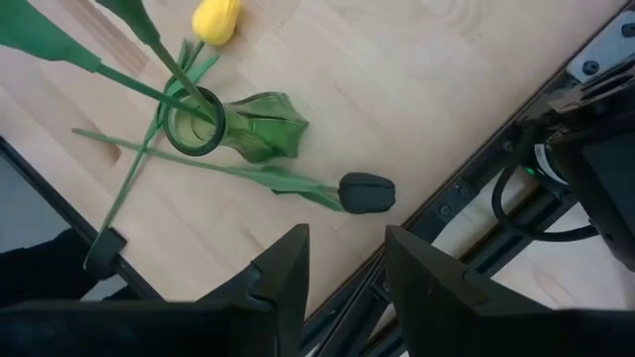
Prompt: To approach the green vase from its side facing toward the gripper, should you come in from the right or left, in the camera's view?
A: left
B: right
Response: B

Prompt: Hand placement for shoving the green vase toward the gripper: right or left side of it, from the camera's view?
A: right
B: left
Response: B

